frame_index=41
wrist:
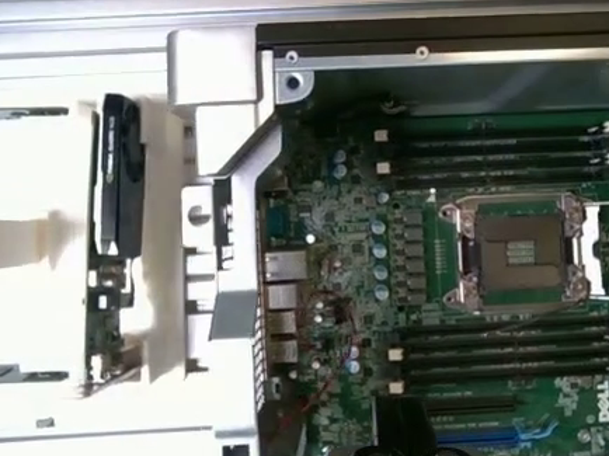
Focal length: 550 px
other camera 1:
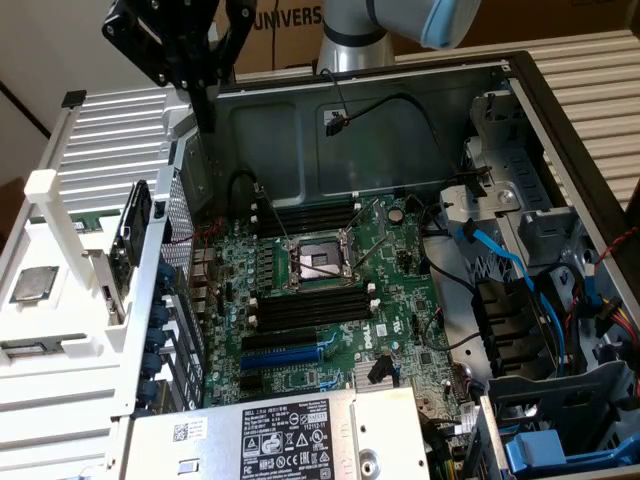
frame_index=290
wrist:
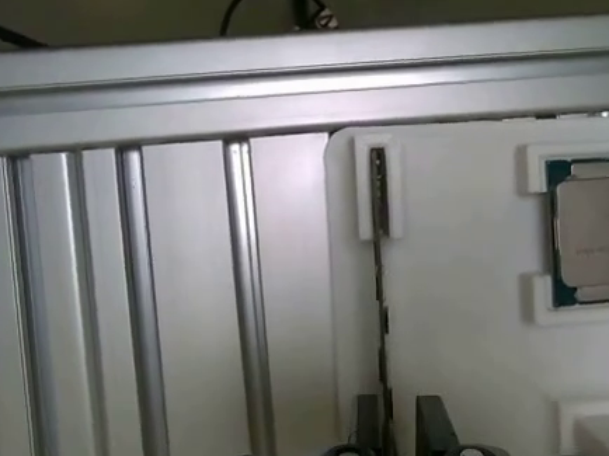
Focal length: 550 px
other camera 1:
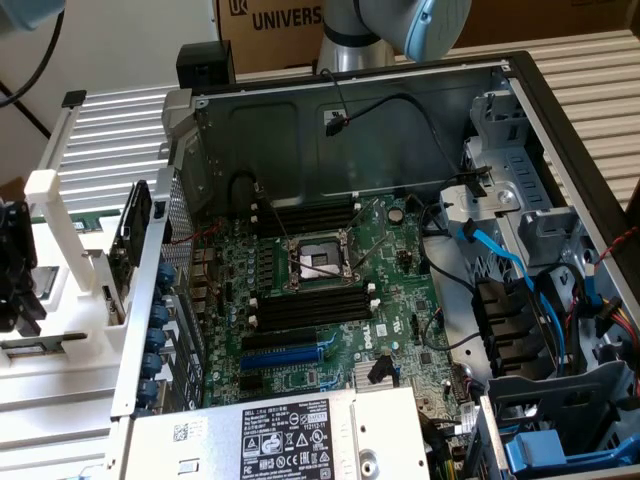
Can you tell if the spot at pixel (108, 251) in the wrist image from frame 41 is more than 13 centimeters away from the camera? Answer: Yes.
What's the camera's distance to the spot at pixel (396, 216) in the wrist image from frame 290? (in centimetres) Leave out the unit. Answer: 17.8
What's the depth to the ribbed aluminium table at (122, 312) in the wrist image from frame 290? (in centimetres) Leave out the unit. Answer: 21.4
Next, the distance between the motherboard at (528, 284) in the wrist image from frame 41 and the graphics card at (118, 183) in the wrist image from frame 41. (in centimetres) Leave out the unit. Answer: 25.7
